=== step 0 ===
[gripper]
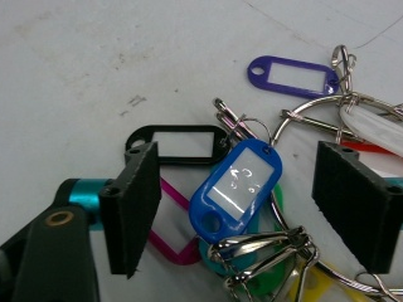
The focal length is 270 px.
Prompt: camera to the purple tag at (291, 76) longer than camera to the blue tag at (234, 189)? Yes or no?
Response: yes

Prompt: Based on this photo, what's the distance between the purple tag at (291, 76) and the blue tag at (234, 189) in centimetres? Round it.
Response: 8cm

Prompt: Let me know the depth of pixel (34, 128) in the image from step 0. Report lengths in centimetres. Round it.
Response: 14cm

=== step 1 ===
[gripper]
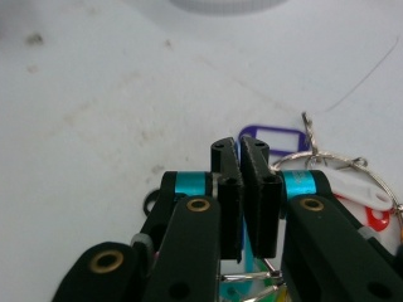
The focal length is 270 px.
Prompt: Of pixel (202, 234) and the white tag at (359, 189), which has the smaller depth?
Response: pixel (202, 234)

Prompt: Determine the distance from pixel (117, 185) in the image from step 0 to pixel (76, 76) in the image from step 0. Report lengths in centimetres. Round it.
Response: 11cm

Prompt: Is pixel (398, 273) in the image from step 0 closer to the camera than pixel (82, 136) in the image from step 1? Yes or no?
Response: yes

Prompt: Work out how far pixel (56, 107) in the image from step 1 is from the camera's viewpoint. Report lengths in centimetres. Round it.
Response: 24cm

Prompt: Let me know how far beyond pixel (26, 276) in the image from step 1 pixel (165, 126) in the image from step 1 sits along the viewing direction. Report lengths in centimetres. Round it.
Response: 5cm

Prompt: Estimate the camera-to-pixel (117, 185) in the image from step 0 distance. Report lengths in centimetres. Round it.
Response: 7cm

